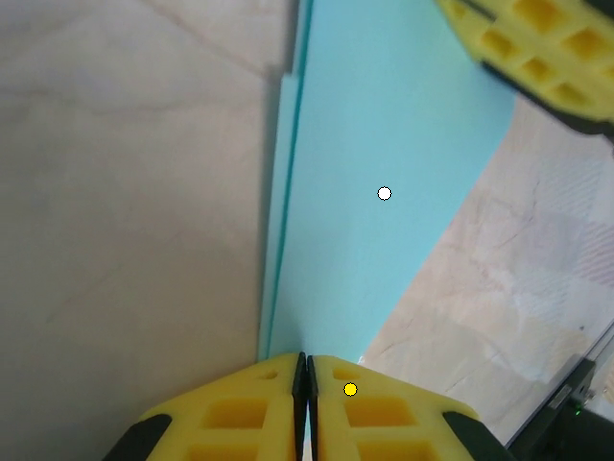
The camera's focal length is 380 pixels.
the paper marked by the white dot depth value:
100 mm
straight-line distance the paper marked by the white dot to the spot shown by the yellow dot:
51 mm
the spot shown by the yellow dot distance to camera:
71 mm
